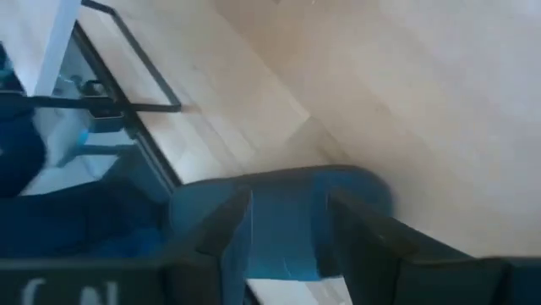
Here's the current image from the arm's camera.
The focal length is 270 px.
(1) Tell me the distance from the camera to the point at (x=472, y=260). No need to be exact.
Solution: Roughly 4 cm.
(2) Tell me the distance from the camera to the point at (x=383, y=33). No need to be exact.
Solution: Roughly 21 cm.
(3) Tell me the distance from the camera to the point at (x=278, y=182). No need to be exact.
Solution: Roughly 22 cm.
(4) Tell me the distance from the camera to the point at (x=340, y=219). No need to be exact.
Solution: Roughly 9 cm.
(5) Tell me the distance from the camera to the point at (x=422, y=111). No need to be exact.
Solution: Roughly 20 cm.
